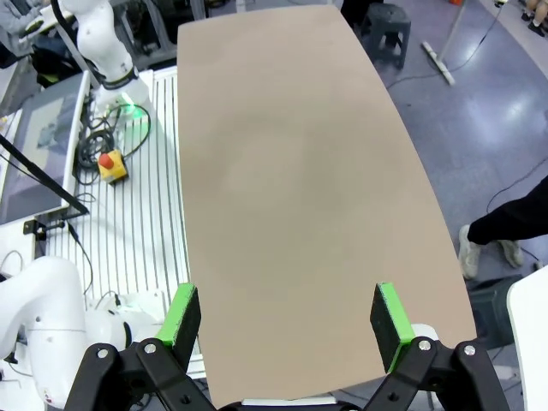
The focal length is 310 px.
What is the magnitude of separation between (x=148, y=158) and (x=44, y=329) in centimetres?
67.2

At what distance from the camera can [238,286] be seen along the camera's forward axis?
2.069 ft

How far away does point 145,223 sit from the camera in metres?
0.837

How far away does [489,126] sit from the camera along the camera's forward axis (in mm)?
1860

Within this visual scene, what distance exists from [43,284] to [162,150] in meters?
0.650

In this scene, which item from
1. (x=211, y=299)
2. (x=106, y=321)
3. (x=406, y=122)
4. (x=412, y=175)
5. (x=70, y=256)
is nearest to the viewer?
(x=106, y=321)

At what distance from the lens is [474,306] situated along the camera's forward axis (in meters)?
1.158

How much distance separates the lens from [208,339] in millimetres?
590

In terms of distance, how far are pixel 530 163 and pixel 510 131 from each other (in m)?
0.299

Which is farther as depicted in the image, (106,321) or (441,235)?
(441,235)

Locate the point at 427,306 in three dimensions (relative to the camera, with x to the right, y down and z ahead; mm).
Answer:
(331, 203, 602)

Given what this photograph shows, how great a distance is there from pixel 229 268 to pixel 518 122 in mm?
2545

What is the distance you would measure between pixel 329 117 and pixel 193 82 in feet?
1.361

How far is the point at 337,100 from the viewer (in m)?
0.806

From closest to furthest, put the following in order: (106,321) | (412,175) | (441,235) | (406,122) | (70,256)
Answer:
(106,321) < (441,235) < (412,175) < (70,256) < (406,122)

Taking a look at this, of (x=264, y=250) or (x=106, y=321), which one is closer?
(x=106, y=321)

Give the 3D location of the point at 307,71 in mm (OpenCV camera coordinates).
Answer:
(94, -421, 849)

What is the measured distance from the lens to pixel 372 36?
6.034 feet

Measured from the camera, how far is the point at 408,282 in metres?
0.623

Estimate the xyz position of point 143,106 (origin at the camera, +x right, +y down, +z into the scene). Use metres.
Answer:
(-0.471, -0.381, 0.989)

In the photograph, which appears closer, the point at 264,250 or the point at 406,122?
the point at 264,250

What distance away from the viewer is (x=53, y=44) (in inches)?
62.16

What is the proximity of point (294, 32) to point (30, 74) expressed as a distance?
314.0 centimetres
